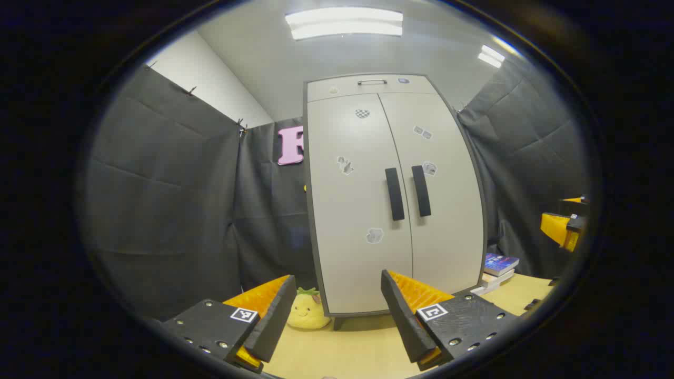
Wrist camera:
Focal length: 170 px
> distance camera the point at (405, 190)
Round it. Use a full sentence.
From the lens, the point at (405, 190) is about 0.45 m away.
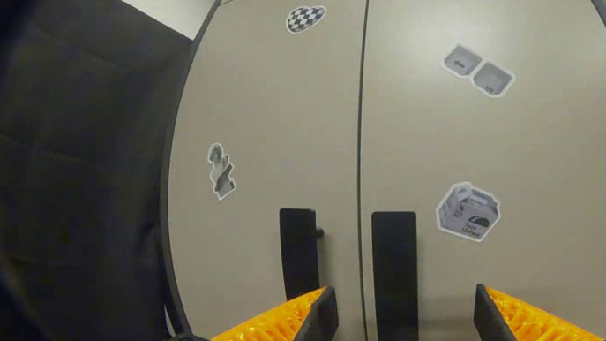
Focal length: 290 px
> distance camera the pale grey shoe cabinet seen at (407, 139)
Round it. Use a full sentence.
From the lens, the pale grey shoe cabinet seen at (407, 139) is about 0.21 m away.
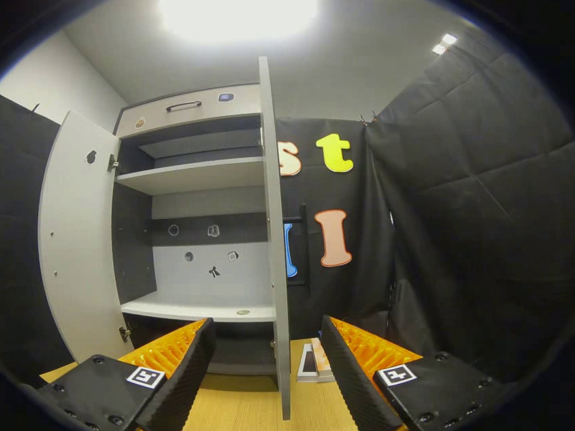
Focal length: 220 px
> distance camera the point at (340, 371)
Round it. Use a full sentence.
From the lens, the point at (340, 371) is about 0.09 m away.
